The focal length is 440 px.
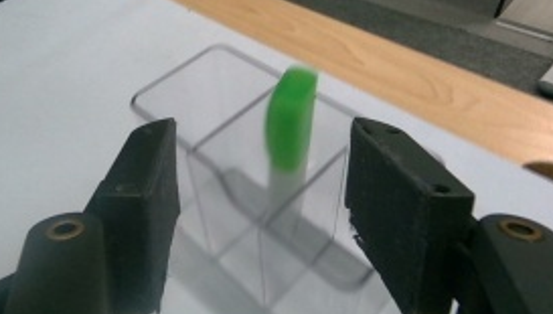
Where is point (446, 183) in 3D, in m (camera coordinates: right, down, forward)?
(0.028, 0.004, 0.078)

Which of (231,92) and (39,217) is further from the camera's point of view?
(39,217)

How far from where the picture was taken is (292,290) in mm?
194

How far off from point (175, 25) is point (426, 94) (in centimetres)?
24.3

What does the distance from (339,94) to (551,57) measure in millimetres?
1352

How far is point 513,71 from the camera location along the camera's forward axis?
1.387m

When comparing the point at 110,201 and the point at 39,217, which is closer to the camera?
the point at 110,201

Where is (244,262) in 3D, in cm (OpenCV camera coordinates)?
(-1.7, 5.2, 22.3)

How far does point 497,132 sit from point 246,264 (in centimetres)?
23.3

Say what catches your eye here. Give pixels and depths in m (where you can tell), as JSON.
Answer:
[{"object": "green cap", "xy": [292, 118]}, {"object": "box", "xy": [201, 90], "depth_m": 0.232}]

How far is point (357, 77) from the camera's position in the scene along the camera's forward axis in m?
0.397

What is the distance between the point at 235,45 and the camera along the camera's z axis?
15.86 inches

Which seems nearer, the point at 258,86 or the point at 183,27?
the point at 258,86

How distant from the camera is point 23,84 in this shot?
369 mm

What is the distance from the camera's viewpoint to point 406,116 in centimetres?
33.5

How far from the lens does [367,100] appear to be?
0.347 meters

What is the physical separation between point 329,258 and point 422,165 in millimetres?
179

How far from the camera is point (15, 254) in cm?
26.1
